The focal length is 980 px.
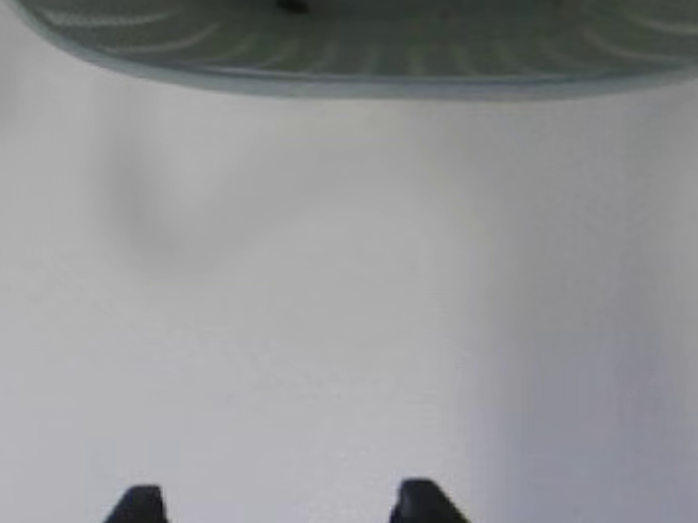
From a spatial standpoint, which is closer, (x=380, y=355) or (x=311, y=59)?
(x=311, y=59)

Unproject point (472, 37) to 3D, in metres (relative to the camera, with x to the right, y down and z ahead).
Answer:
(0.029, -0.053, 0.241)

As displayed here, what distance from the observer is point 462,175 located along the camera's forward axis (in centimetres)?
25.5

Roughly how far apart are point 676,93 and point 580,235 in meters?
0.041

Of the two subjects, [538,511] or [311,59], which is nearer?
[311,59]

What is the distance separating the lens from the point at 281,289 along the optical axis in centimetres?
26.1

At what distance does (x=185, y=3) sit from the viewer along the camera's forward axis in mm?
240

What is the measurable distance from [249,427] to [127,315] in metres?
0.046

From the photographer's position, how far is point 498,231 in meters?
0.256

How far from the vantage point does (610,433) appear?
10.28 inches

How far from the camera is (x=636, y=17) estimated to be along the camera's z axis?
221 millimetres

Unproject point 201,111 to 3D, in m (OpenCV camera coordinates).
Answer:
(-0.039, -0.039, 0.257)

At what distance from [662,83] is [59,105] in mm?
160

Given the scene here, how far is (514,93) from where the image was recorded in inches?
6.23

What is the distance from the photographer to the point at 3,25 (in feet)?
0.844

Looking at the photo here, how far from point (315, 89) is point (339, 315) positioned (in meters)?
0.111
